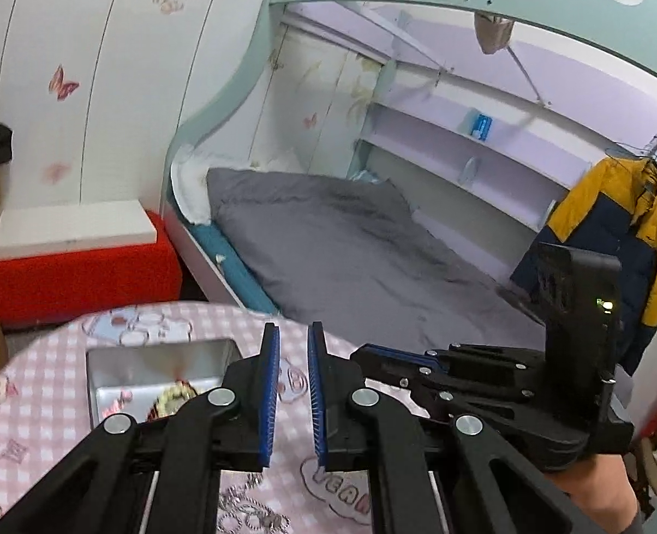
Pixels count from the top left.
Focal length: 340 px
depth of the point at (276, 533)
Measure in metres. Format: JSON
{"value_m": 0.216}
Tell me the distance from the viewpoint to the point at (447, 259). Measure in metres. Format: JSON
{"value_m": 1.376}
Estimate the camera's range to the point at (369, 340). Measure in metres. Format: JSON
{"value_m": 0.834}
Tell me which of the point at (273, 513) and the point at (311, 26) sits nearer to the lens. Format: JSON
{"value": "point at (273, 513)"}
